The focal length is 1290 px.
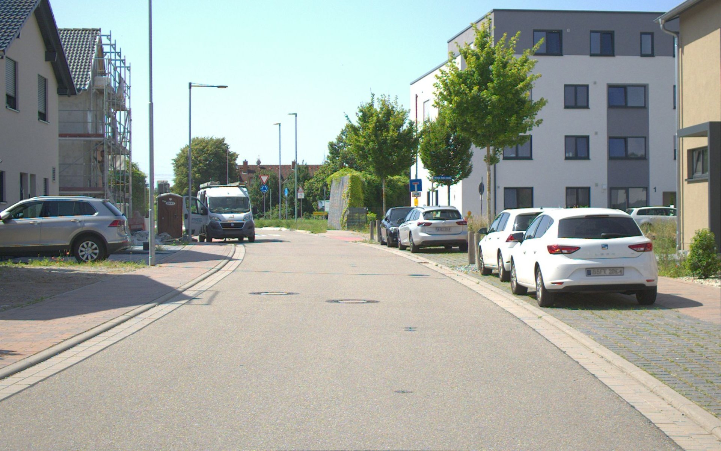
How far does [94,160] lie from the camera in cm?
4968

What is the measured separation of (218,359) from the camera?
12660 mm

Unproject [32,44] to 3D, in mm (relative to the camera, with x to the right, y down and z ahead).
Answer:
(-9333, -5036, 36911)

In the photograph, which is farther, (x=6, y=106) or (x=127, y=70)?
(x=127, y=70)

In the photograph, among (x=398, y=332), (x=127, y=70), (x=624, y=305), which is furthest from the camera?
(x=127, y=70)

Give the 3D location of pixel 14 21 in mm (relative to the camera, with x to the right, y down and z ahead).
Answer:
(-9283, -5358, 34772)

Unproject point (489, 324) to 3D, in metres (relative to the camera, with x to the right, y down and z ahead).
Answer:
(1.71, 1.33, 16.68)

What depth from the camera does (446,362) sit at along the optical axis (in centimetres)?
1265

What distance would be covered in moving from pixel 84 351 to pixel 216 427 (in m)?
4.49

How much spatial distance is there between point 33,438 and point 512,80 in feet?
74.9

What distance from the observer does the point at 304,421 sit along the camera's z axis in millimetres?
9118

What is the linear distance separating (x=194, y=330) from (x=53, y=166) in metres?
25.7

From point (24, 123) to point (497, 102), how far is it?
45.2ft

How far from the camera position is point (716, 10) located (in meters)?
31.3

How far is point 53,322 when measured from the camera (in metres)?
15.6

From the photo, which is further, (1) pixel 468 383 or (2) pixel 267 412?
(1) pixel 468 383

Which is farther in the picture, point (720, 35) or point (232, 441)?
point (720, 35)

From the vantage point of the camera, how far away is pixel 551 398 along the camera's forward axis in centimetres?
1049

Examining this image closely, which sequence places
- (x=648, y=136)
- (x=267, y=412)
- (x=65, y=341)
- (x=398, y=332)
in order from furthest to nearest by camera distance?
1. (x=648, y=136)
2. (x=398, y=332)
3. (x=65, y=341)
4. (x=267, y=412)

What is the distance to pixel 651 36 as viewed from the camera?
72097mm

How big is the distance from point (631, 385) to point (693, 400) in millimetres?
1240

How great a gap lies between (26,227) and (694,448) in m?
24.3

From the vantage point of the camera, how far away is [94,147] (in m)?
49.7
